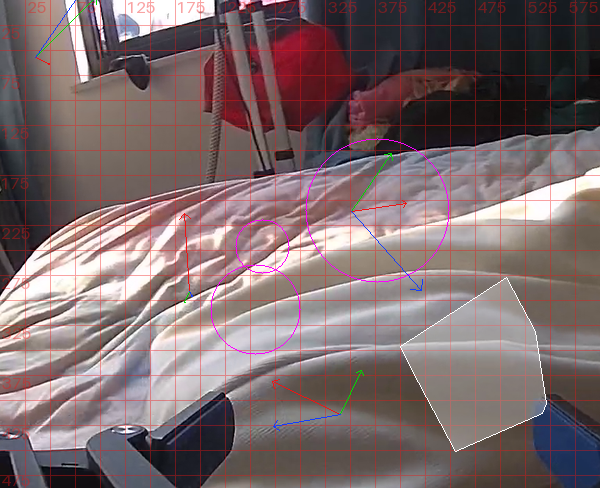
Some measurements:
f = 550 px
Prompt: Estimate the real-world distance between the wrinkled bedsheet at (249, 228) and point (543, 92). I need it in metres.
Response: About 1.0 m.

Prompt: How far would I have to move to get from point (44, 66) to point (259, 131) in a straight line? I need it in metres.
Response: About 1.0 m.

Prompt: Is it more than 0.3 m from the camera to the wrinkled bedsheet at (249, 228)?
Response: Yes.

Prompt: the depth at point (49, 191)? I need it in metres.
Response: About 1.8 m.

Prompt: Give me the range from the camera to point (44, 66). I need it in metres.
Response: About 1.7 m.

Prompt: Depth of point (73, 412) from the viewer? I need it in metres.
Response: About 0.4 m.

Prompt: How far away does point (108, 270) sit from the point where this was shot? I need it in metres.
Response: About 0.6 m.

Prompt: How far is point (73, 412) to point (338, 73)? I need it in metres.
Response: About 1.2 m.

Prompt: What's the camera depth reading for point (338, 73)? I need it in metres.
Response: About 1.4 m.

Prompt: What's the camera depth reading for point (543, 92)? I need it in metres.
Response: About 1.3 m.

